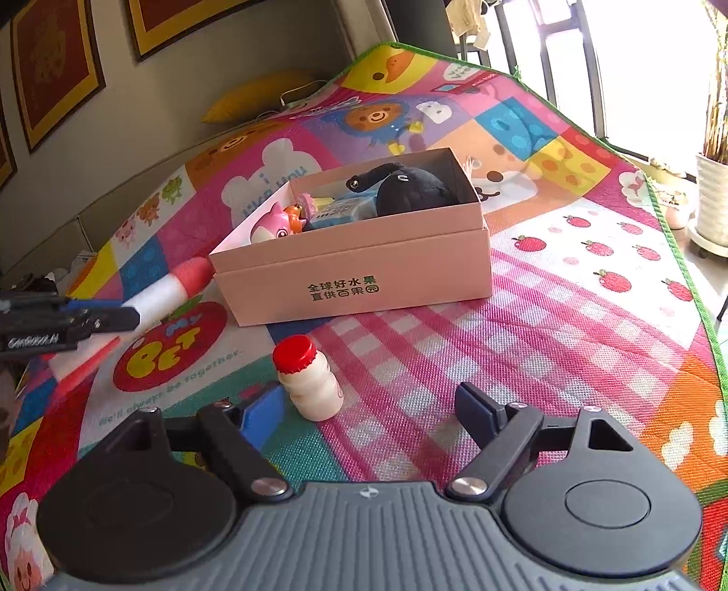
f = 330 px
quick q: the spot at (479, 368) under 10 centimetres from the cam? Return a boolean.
False
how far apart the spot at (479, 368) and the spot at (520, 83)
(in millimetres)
Approximately 507 millimetres.
